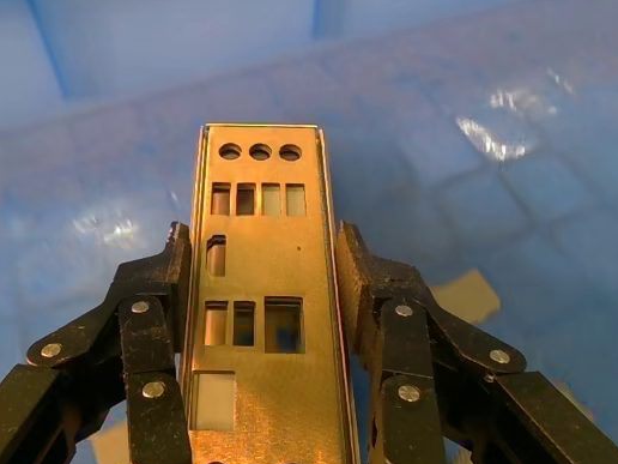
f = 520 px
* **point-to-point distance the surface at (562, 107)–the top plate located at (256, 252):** 15.9 cm.
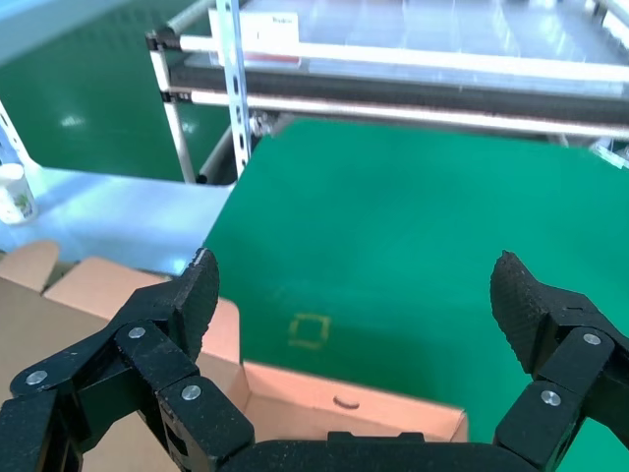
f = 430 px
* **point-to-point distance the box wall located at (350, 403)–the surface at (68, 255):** 52.6 cm.
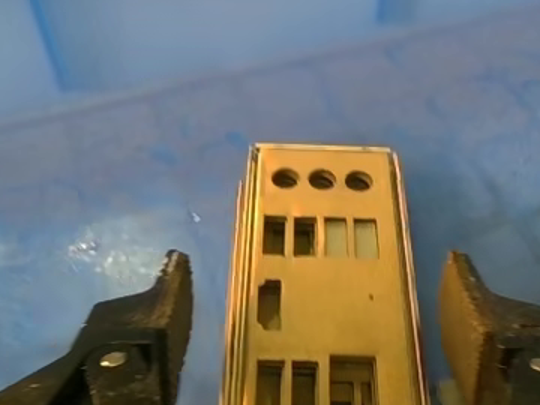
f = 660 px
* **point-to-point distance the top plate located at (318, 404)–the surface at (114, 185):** 10.5 cm.
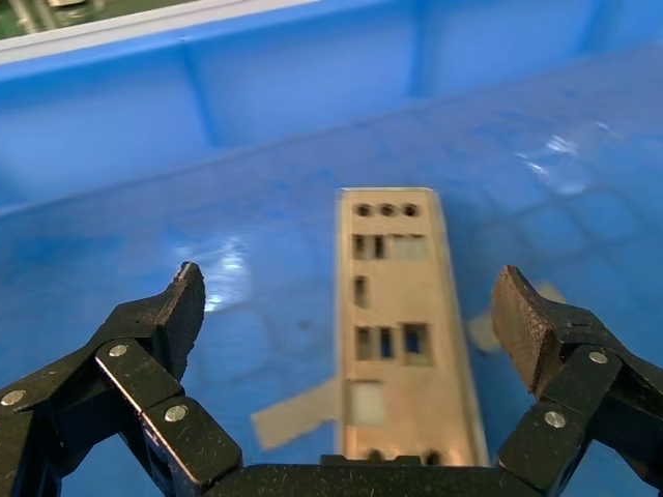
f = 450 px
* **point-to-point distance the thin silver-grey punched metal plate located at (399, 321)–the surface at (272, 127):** 14.0 cm.
